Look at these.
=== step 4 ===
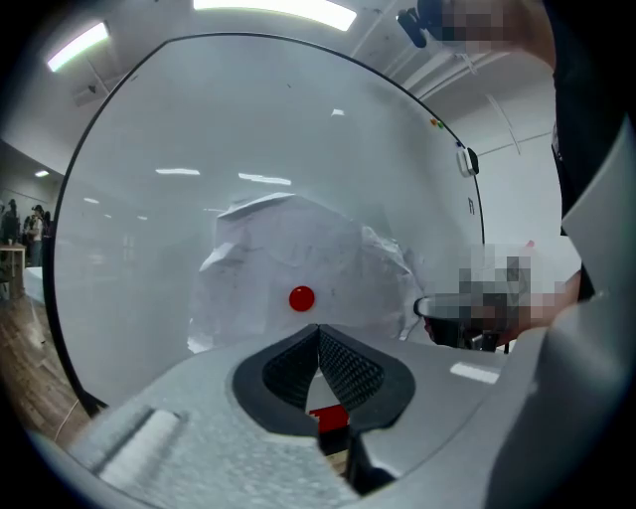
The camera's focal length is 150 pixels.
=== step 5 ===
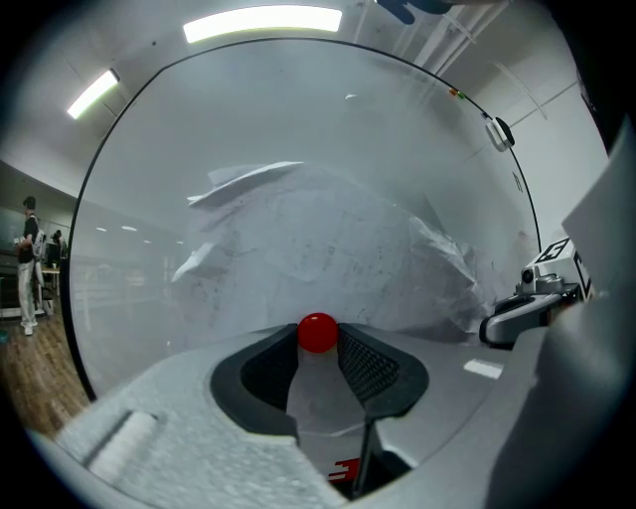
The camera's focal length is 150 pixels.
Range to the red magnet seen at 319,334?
9.6 cm
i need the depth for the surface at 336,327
9.6 cm
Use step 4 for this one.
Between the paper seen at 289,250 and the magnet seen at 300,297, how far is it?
5.9 cm
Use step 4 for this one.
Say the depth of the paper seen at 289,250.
17.3 cm
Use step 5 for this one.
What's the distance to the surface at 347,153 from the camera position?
13.0 cm
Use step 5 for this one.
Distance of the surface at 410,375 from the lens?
3.9 cm
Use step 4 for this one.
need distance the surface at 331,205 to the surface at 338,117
17.3 cm
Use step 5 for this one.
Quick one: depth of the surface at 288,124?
12.9 cm
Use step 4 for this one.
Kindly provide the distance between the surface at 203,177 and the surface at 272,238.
11.7 cm
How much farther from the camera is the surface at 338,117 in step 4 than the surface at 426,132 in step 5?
5.6 cm
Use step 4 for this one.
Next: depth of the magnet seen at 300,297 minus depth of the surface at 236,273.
2.4 cm
